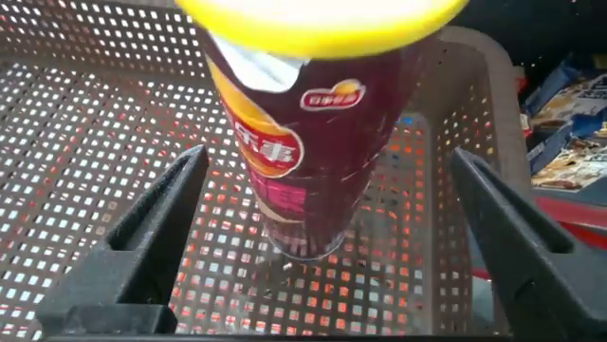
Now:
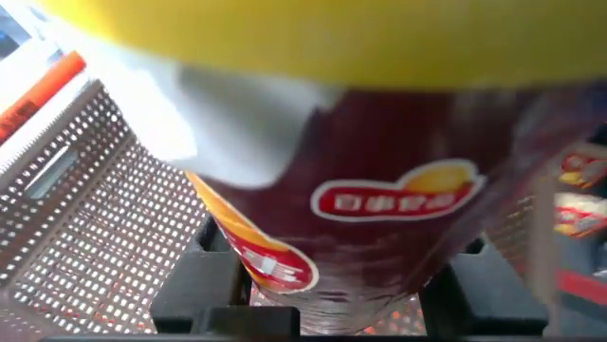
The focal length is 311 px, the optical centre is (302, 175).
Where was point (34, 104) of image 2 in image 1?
out of view
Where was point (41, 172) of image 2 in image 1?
out of view
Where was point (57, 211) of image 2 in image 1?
out of view
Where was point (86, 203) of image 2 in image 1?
out of view
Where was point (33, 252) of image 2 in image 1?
out of view
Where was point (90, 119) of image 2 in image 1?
out of view
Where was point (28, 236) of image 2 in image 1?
out of view
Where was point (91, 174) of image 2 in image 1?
out of view
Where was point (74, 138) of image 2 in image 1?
out of view
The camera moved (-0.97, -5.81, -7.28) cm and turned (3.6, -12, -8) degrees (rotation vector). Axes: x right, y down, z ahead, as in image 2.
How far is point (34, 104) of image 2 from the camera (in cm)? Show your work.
Same point in image 1: out of view, so can't triangulate
Depth by eye ≈ 36.2 cm
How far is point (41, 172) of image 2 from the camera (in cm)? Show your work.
Same point in image 1: out of view, so can't triangulate
Depth by eye ≈ 35.7 cm
